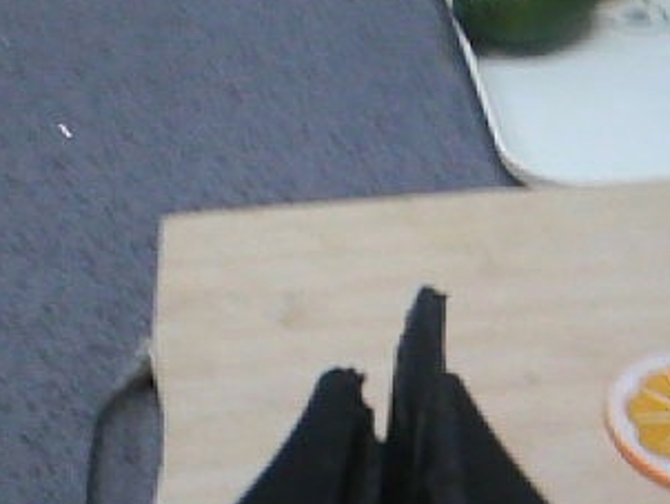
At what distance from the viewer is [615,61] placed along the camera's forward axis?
0.553m

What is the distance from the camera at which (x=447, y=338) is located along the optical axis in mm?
370

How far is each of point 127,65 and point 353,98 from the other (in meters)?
0.126

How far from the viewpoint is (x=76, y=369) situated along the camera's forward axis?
388 mm

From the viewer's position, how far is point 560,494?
0.316m

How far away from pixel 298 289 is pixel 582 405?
111mm

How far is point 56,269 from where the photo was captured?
435mm

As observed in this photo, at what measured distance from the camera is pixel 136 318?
40.9cm

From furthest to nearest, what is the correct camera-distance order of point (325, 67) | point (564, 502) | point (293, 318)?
1. point (325, 67)
2. point (293, 318)
3. point (564, 502)

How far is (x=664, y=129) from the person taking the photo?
19.64 inches

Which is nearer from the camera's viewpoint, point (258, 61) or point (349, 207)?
point (349, 207)

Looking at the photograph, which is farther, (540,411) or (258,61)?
(258,61)

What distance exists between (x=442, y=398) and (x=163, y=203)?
1.217 ft

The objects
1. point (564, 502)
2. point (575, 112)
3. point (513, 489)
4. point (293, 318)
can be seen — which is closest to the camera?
point (513, 489)

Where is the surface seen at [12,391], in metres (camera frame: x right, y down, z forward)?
(-0.109, 0.047, 0.380)

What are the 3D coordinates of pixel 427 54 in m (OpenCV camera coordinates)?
(0.049, -0.105, 0.570)

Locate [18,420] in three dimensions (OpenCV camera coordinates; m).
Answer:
(-0.104, 0.055, 0.370)

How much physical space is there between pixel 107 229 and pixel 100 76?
138mm

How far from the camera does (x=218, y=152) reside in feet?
1.644

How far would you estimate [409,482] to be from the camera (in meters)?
0.107

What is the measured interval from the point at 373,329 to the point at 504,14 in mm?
222

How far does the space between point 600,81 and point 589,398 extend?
0.783 ft

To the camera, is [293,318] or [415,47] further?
[415,47]
